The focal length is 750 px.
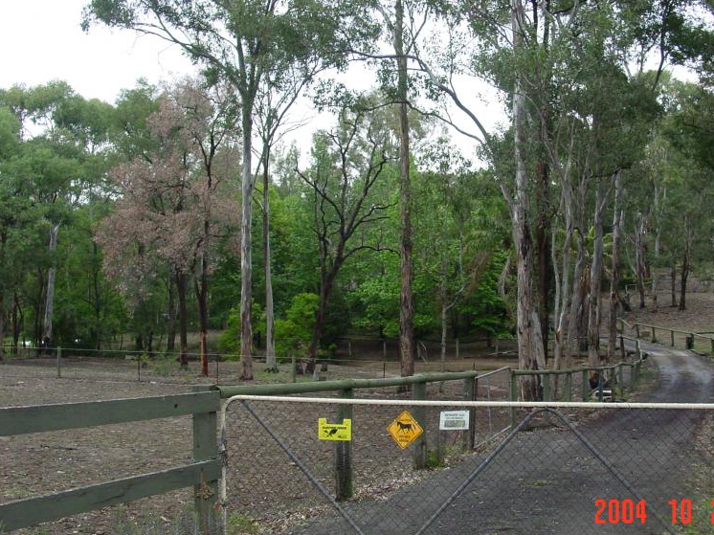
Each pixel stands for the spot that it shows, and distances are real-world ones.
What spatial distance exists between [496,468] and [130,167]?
3474 cm

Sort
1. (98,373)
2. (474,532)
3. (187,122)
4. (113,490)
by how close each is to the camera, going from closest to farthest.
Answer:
(113,490) → (474,532) → (98,373) → (187,122)

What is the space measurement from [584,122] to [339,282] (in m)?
36.4

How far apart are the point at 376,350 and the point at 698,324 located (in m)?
23.1

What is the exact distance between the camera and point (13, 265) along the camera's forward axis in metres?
45.0

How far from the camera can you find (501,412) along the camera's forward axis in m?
18.6

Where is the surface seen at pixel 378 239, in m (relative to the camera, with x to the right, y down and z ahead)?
(1.26, -1.62, 43.86)

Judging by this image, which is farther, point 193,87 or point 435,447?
point 193,87

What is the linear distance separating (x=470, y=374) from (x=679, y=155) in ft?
157

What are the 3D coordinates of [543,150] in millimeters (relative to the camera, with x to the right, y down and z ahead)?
(5263, -3300, 21089)

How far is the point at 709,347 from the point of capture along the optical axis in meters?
43.8

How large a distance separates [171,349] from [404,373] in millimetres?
30719

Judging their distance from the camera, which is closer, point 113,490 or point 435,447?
point 113,490

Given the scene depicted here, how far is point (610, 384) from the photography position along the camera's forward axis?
23593 millimetres

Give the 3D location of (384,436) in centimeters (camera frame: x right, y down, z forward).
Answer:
(46, 281, 1259)

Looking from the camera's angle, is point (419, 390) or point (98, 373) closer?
point (419, 390)

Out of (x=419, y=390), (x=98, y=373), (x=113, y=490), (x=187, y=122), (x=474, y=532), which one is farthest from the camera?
(x=187, y=122)

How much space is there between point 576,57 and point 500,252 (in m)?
29.3

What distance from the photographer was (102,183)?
56571 millimetres

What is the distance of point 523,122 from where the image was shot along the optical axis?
20.8 metres

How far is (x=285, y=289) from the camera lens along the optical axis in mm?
55304

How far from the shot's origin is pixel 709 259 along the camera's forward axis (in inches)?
2219

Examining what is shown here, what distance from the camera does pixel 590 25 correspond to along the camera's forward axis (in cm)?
2009
